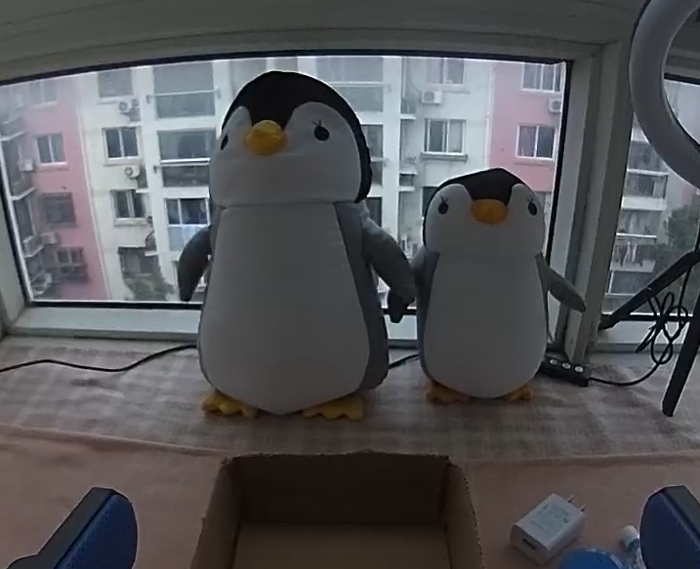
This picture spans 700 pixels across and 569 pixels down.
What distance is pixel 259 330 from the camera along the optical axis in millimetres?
513

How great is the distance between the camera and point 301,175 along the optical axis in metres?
0.477

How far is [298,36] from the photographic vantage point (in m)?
0.513

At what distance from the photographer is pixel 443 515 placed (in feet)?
1.346

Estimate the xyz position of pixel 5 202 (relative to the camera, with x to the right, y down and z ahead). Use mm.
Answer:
(-418, -103, 639)

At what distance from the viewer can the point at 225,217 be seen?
19.81 inches

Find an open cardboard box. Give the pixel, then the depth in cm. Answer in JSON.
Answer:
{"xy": [344, 493], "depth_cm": 41.2}

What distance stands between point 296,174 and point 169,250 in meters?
0.256

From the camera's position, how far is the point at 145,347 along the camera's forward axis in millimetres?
652

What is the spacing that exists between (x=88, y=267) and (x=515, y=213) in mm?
498

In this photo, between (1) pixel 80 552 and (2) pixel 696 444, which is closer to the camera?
(1) pixel 80 552

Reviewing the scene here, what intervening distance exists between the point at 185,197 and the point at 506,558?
48.0cm

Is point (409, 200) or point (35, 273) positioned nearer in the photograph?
point (409, 200)

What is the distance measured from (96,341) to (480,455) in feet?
1.487

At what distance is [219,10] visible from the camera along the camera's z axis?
19.07 inches

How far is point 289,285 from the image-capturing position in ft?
1.646

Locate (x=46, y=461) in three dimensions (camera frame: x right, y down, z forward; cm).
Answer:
(-27.8, 15.5, 48.0)

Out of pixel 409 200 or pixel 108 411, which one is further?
pixel 409 200
